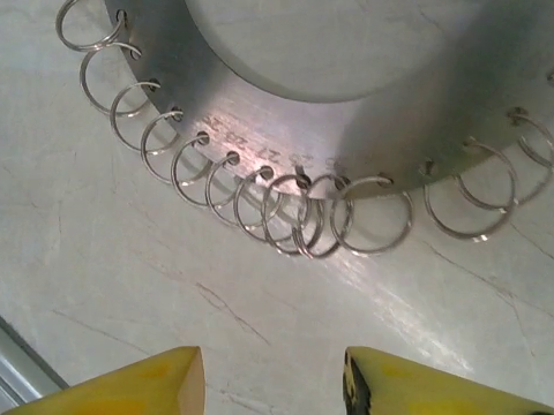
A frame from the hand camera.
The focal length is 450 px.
Of point x=217, y=157 and point x=366, y=100, the camera is closer to point x=366, y=100.
Point x=309, y=32 and point x=285, y=351 differ in depth, and the closer of them is point x=309, y=32.
In this image, the depth of point x=357, y=227 is roughly 132 mm.
Between point x=521, y=295 and point x=206, y=183, the nearer to the camera turns out to be point x=521, y=295.
In the real scene, point x=285, y=351 and point x=206, y=183 are separated by 62 mm, point to point.
